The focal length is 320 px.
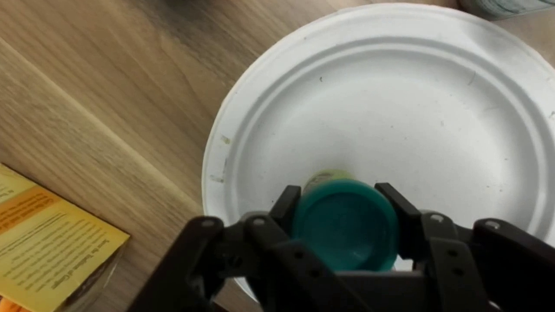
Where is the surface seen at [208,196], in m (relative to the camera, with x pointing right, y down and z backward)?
(-0.044, 0.024, -0.199)

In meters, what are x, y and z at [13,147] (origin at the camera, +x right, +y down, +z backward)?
(-0.191, -0.007, -0.229)

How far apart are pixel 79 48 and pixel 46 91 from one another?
0.133 ft

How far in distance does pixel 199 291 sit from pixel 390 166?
0.489 feet

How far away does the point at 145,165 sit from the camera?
221 millimetres

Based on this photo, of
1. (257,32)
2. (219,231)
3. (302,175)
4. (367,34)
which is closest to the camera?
(219,231)

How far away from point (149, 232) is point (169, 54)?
0.130m

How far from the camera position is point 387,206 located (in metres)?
0.142

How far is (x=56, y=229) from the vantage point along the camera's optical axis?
0.210 metres

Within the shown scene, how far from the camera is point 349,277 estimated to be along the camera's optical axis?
0.095 metres

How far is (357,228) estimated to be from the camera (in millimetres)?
147

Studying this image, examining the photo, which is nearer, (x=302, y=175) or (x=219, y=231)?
(x=219, y=231)

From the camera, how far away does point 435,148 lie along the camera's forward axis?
0.193m

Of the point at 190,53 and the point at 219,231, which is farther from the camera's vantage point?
the point at 190,53

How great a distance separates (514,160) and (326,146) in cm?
10.6

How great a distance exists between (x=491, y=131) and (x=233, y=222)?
0.164 m

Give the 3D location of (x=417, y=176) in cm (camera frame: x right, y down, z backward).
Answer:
(8.7, 1.1, -20.0)

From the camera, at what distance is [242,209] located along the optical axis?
0.212 meters

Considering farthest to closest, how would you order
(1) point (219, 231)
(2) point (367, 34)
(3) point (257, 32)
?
(3) point (257, 32) → (2) point (367, 34) → (1) point (219, 231)

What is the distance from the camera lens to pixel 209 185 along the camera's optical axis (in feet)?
0.647

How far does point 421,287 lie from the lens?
3.55 inches

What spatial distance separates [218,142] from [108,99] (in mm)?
85

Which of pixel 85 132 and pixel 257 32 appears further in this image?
pixel 85 132
